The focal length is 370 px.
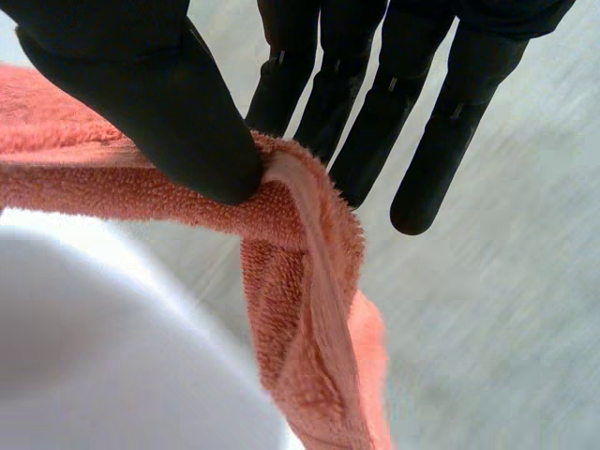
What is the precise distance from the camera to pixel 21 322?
0.354m

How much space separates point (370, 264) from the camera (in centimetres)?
57.9

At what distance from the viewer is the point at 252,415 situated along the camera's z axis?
0.495 m

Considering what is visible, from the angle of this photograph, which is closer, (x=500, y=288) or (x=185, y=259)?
(x=500, y=288)

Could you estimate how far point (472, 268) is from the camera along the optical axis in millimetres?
542

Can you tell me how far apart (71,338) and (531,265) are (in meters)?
0.590

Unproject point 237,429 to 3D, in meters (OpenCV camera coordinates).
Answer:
(-0.071, 0.251, 0.443)

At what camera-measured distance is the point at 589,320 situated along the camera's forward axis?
0.496m

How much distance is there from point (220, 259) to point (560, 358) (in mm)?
525

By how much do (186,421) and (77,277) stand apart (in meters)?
0.243

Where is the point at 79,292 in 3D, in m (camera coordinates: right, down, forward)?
(-0.275, 0.090, 0.463)

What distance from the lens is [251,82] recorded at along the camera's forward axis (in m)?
0.683

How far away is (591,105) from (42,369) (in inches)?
29.72

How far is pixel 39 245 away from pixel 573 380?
2.427 feet

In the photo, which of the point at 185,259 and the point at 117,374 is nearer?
the point at 117,374

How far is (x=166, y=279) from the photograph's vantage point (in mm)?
661

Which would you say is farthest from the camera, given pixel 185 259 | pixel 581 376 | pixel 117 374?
pixel 185 259

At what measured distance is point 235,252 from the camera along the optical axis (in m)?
0.638

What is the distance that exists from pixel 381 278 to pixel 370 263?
2.8cm

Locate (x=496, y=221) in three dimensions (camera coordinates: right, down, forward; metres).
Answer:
(0.296, -0.001, 0.545)

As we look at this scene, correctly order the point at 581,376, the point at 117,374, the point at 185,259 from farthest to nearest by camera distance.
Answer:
the point at 185,259 > the point at 581,376 > the point at 117,374

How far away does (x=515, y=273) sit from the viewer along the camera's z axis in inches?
20.76

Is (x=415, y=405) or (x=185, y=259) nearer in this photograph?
(x=415, y=405)
